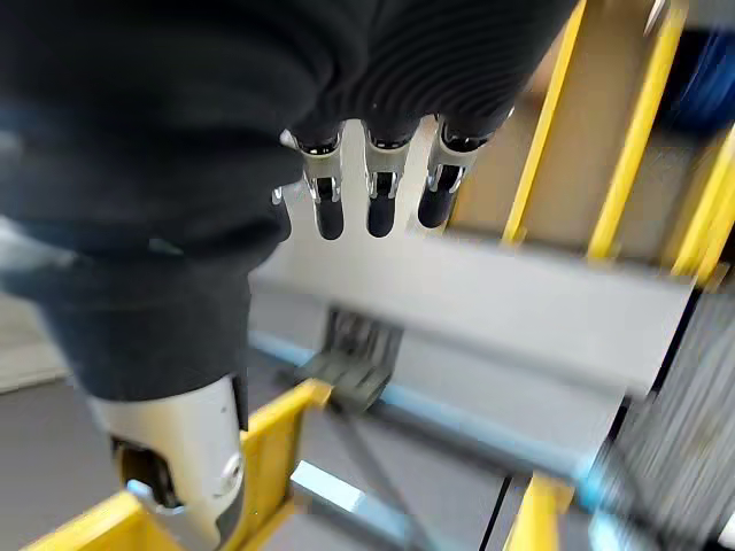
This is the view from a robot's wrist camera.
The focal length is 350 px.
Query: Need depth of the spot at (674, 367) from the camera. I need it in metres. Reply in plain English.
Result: From the viewpoint of this photo, the spot at (674, 367) is 1.593 m away.
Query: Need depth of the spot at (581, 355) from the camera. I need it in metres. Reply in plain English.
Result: From the viewpoint of this photo, the spot at (581, 355) is 1.782 m away.
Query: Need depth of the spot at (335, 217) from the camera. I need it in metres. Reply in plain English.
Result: From the viewpoint of this photo, the spot at (335, 217) is 0.175 m away.
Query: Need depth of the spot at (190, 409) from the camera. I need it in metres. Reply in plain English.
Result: From the viewpoint of this photo, the spot at (190, 409) is 0.056 m away.
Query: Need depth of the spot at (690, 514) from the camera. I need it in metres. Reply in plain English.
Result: From the viewpoint of this photo, the spot at (690, 514) is 1.220 m away.
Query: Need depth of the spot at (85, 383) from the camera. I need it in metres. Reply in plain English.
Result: From the viewpoint of this photo, the spot at (85, 383) is 0.050 m away.
